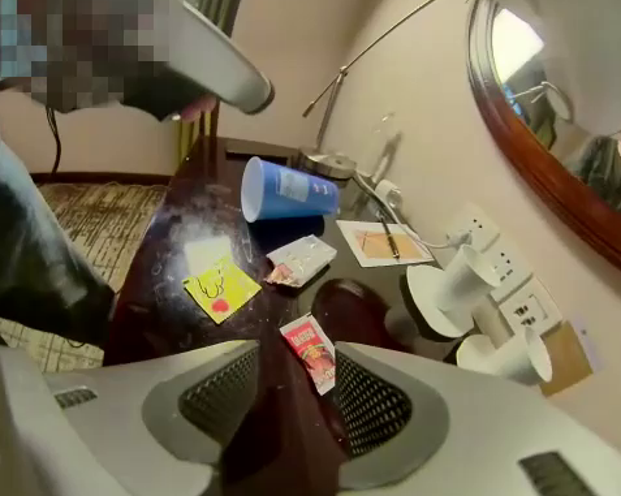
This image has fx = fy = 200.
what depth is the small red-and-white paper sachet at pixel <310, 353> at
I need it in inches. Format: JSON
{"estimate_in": 7.4}

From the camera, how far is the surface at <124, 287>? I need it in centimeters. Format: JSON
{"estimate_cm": 16.3}

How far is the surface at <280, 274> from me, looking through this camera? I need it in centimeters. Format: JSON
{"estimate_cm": 23.6}

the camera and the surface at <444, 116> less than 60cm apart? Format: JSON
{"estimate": true}

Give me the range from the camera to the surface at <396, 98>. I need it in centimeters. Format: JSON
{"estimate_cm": 51.4}

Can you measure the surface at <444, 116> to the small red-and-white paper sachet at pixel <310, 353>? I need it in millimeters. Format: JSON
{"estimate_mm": 574}

